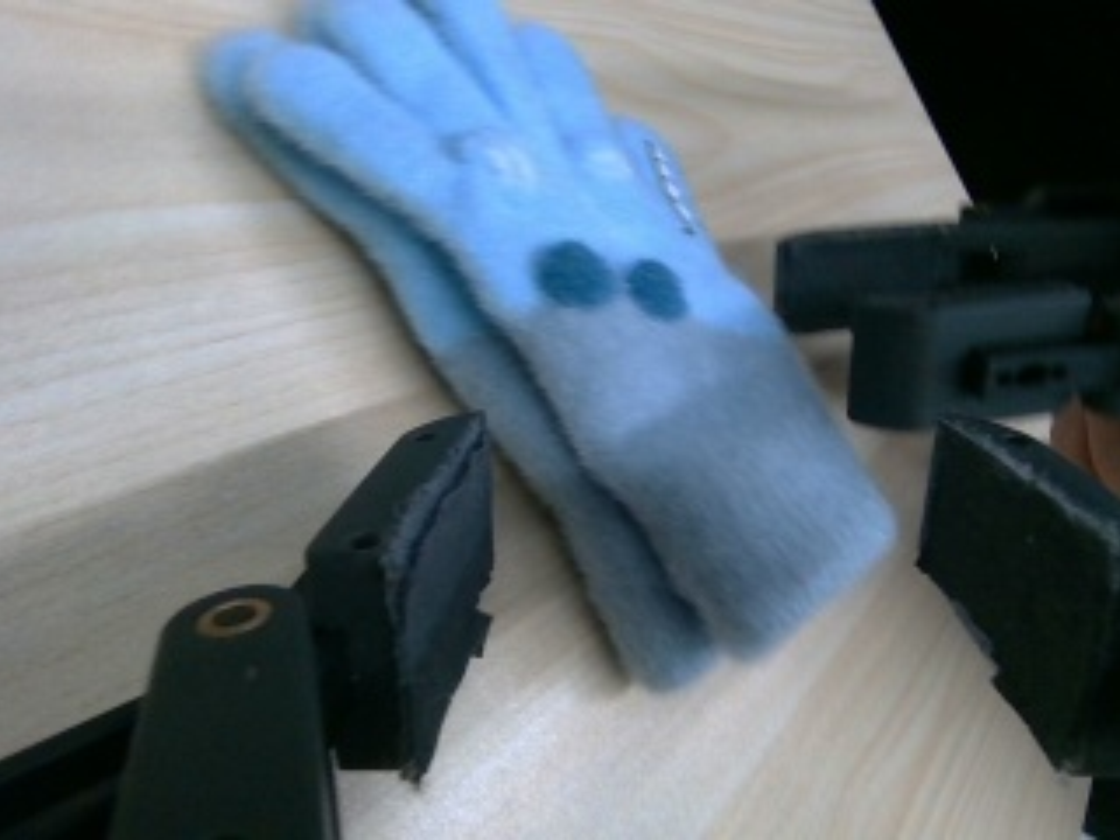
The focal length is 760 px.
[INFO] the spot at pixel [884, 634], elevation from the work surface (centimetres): 0.0
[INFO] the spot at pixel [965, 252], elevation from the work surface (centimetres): 4.8
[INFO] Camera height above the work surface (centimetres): 10.2
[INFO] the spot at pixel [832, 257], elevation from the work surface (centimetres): 3.0
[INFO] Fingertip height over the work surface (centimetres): 3.1
